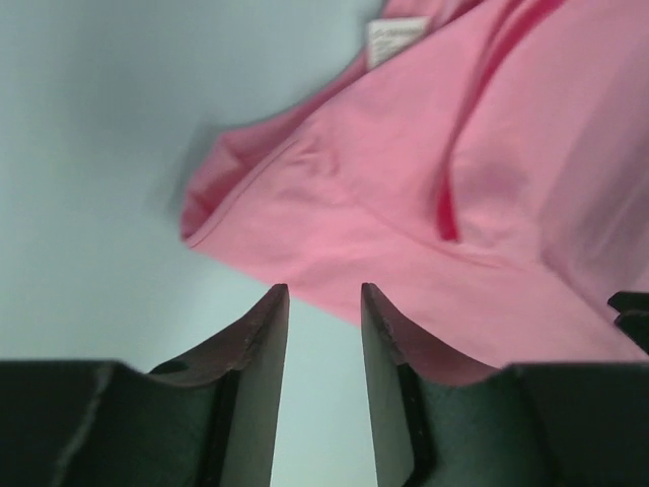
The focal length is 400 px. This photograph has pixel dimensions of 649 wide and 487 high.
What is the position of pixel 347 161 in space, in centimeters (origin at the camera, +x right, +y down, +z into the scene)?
(1.0, -4.5, 21.0)

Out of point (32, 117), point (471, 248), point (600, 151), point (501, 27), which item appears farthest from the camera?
point (600, 151)

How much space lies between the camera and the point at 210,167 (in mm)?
190

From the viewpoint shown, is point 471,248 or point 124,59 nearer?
point 124,59

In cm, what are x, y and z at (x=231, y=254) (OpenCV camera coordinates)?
(-5.0, 0.4, 20.6)

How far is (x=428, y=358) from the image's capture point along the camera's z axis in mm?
81

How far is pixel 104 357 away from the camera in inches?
8.58

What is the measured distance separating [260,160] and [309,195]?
31 millimetres

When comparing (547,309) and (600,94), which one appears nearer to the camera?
(600,94)

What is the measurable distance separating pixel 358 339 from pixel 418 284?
0.180 ft

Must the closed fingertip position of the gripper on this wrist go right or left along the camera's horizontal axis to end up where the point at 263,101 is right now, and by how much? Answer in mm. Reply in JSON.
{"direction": "left", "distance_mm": 30}

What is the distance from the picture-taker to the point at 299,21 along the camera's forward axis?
18.9cm

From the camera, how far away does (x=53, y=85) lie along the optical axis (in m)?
0.167

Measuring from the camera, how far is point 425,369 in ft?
0.236

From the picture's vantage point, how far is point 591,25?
23.9 cm

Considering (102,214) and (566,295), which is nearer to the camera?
(102,214)

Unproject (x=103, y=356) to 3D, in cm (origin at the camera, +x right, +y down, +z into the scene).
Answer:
(-12.4, 6.1, 21.7)

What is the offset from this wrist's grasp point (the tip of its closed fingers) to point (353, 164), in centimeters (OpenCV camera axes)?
(1.5, -6.1, 6.3)

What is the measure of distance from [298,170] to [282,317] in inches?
3.55

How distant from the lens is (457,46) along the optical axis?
0.206 m

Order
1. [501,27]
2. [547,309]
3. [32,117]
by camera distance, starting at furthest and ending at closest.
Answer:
1. [547,309]
2. [501,27]
3. [32,117]

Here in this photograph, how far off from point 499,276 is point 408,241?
0.089 metres

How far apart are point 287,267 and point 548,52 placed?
20.1cm

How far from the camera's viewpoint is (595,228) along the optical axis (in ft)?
1.004

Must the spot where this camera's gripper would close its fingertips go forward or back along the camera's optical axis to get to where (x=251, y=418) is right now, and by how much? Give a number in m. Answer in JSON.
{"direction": "back", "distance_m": 0.063}

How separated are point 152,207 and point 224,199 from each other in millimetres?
39

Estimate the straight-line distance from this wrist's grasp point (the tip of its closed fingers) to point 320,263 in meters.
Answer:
0.083
